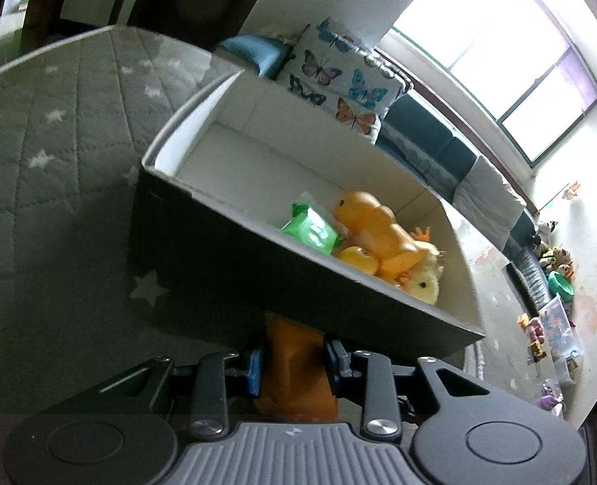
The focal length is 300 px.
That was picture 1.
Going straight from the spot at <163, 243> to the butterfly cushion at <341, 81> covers 148.6 centimeters.
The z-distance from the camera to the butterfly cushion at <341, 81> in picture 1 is 135.8 centimeters.
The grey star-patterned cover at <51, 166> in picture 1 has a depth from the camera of 16.8 centimeters.
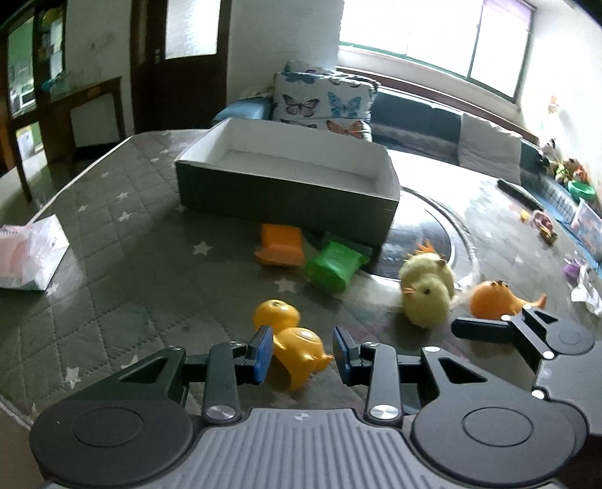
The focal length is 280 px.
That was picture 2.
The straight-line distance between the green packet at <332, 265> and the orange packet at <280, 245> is 6.0 centimeters.
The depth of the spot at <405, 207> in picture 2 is 43.6 centimeters.
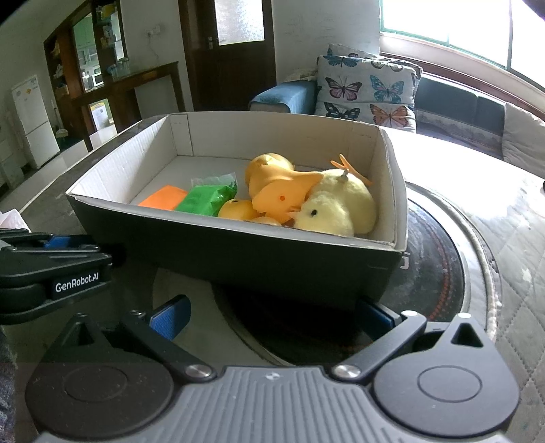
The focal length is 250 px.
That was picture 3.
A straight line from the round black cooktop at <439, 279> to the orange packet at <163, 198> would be 26.8 centimeters long.
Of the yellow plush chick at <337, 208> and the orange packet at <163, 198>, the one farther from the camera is the orange packet.
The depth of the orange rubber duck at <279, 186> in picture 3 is 18.7 centimeters.
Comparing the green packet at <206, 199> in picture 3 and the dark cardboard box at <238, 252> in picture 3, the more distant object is the green packet.
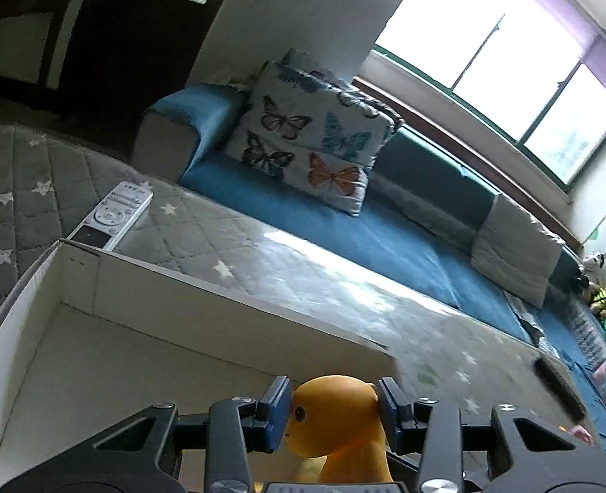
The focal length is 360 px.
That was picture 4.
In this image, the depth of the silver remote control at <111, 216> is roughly 33.7 centimeters.
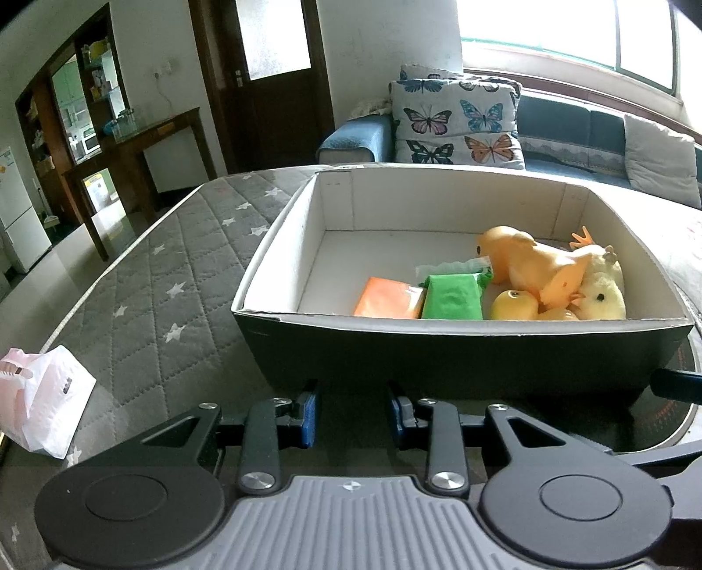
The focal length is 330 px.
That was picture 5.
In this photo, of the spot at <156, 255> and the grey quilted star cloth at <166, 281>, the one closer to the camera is the grey quilted star cloth at <166, 281>.
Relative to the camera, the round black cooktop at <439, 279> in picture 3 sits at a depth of 18.2 centimeters.
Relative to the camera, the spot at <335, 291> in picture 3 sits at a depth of 15.4 centimeters.
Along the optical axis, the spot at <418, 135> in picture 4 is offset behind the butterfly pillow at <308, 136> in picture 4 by 36.1 centimeters.
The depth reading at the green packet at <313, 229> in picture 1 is 22.2 centimeters.
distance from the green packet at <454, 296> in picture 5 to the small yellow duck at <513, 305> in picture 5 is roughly 3.9 centimeters
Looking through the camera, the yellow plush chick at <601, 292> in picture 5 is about 17.4 centimeters away.
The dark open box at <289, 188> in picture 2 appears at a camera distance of 30.3 centimeters.
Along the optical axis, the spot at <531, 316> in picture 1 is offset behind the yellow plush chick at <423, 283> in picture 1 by 30.8 centimeters.
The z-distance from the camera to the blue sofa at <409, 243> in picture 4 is 153.2 centimeters.
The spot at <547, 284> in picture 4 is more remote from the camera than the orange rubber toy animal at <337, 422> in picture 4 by 164.2 centimeters.
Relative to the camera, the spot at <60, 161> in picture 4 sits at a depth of 39.3 centimeters.
